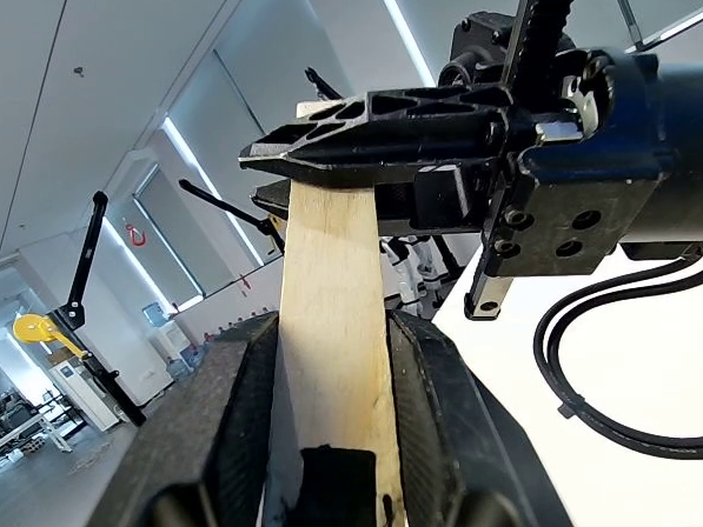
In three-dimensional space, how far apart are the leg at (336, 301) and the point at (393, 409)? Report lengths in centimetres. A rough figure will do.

3cm

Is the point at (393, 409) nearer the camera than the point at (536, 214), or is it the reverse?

The point at (393, 409)

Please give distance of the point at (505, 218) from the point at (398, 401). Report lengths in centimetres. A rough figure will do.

6cm

